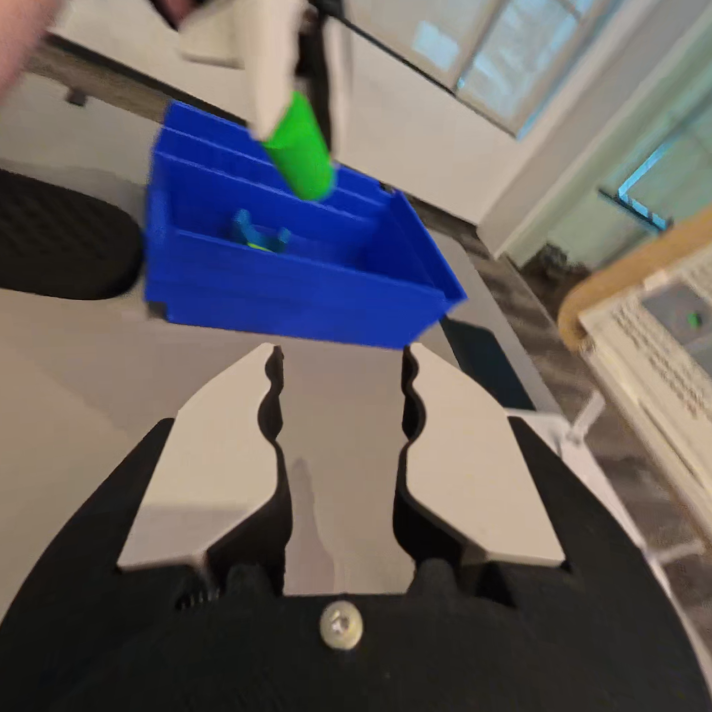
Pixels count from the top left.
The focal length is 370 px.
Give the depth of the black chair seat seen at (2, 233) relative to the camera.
~274 millimetres
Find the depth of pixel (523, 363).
~591 millimetres
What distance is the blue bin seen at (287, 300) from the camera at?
~325 millimetres
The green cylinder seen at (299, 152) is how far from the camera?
~200 millimetres
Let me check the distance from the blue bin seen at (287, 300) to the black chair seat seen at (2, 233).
~217 millimetres
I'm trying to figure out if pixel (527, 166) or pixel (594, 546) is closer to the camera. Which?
pixel (594, 546)
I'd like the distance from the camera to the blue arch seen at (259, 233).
~439 millimetres
